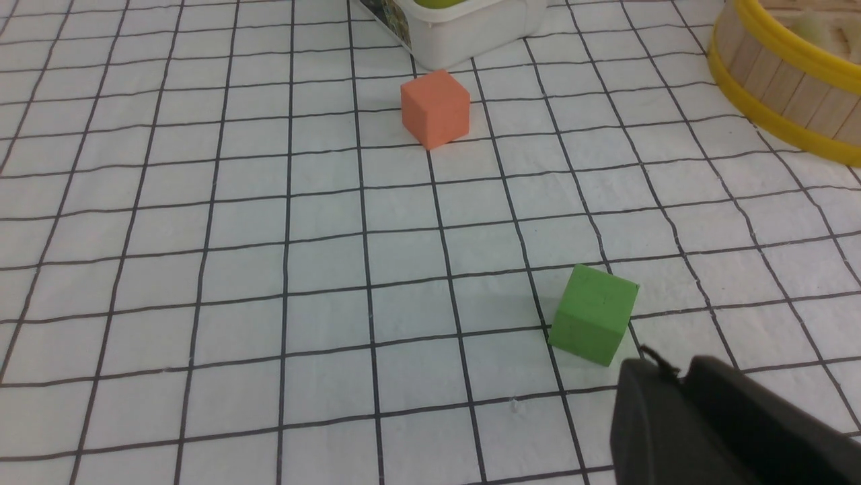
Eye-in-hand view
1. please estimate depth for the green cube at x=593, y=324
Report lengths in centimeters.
30.5 centimeters
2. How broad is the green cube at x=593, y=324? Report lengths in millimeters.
35 millimeters
